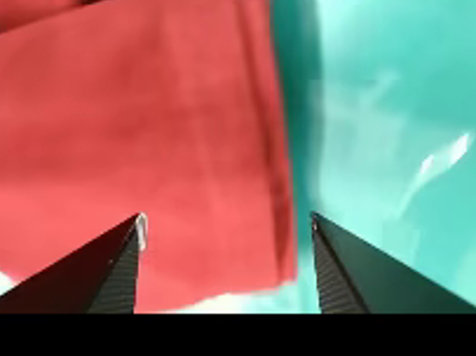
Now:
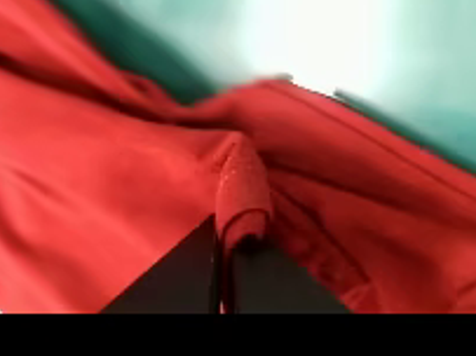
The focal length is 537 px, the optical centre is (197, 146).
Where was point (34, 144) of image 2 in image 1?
out of view
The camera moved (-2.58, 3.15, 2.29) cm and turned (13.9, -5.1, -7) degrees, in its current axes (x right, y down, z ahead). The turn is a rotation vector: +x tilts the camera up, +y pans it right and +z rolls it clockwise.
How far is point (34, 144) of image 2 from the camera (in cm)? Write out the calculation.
Same point in image 1: out of view, so can't triangulate
Depth by eye ≈ 21.5 cm
